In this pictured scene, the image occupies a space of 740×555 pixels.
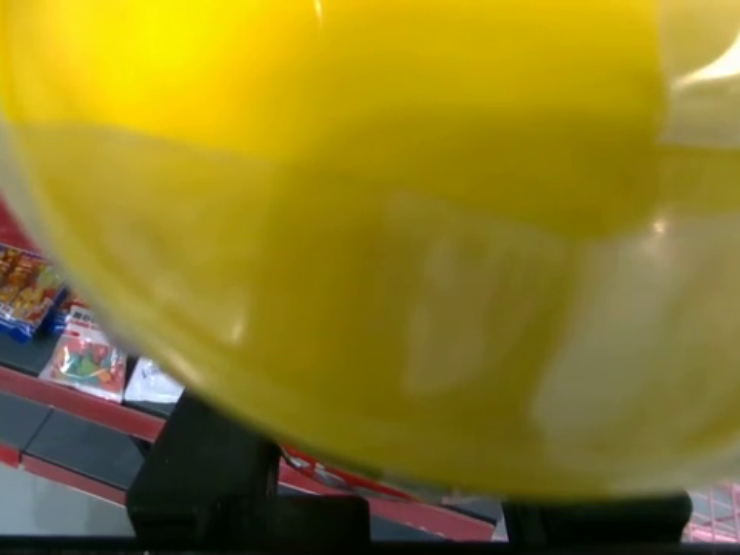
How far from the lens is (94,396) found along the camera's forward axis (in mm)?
667

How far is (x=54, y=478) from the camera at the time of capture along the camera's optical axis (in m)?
1.018

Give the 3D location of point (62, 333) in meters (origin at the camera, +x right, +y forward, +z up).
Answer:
(-0.448, 0.708, -0.082)

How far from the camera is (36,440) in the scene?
101.7 cm

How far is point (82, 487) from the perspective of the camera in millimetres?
1010

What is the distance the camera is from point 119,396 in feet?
2.187

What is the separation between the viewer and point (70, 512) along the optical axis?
39.69 inches

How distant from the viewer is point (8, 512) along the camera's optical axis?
1005mm

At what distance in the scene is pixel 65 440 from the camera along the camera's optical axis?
40.06 inches

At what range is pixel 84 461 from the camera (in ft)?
3.273
